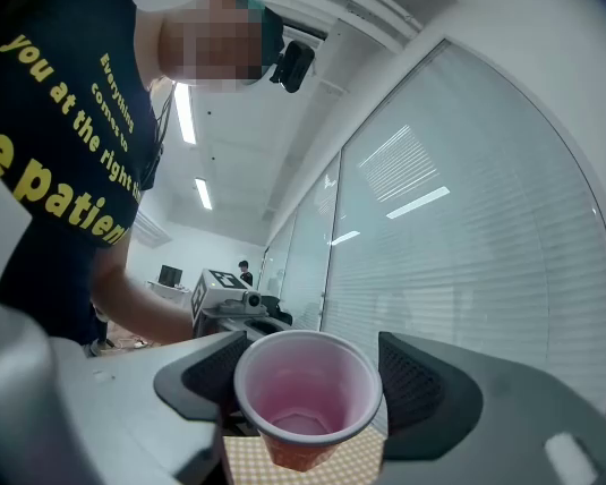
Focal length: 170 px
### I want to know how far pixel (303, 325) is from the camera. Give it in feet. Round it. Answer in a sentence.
It's 4 ft away.

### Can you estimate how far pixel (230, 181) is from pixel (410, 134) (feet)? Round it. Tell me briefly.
Around 12 ft, point to point.

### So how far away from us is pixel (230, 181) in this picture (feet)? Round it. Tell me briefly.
12 ft, roughly.

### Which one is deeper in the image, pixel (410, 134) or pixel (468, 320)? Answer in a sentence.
I'd go with pixel (410, 134).

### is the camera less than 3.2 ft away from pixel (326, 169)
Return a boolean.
false

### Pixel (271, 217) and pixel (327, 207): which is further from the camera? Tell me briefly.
Pixel (271, 217).

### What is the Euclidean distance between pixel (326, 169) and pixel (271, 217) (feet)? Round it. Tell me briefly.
approx 12 ft

